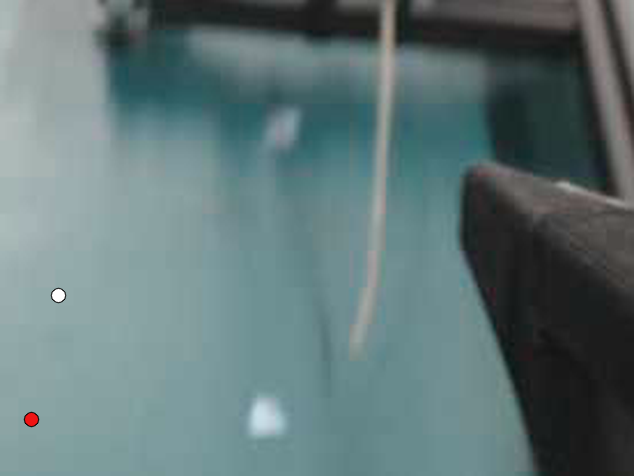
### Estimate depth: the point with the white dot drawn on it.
Around 44.0 cm

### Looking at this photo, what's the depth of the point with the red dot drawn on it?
Around 40.7 cm

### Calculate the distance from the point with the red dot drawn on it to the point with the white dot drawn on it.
Around 4.7 cm

